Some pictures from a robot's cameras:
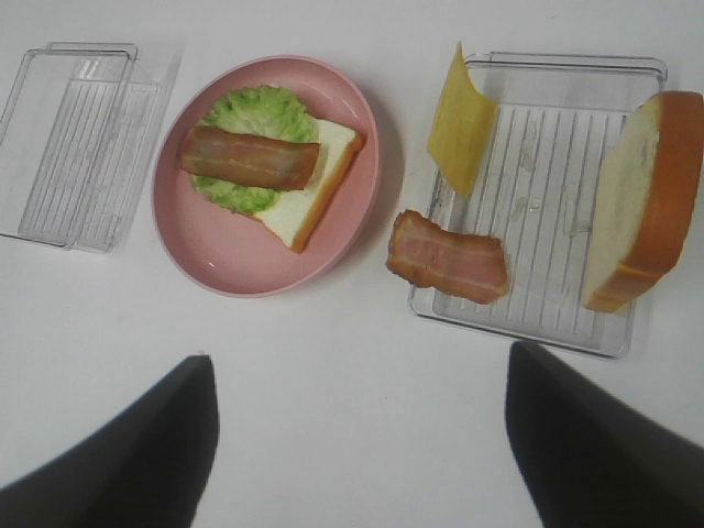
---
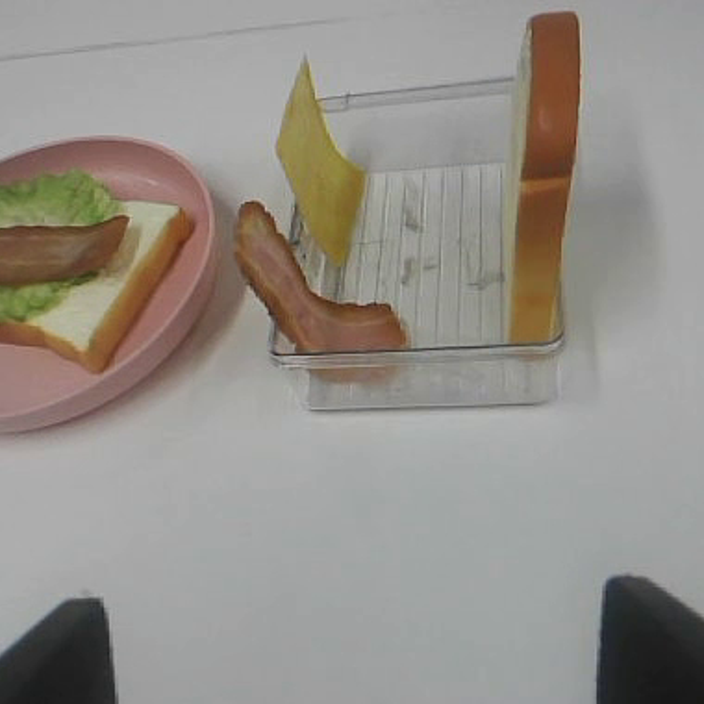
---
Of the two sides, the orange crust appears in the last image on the left.
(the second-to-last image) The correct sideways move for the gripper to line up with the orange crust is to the right.
